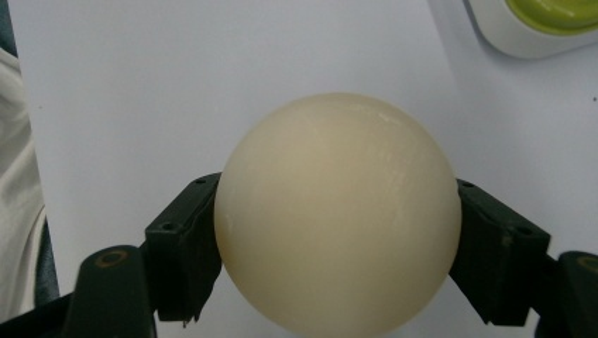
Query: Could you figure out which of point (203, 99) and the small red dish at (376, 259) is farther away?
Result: not visible
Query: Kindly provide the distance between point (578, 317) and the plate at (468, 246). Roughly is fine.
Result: not in view
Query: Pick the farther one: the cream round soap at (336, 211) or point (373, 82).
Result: point (373, 82)
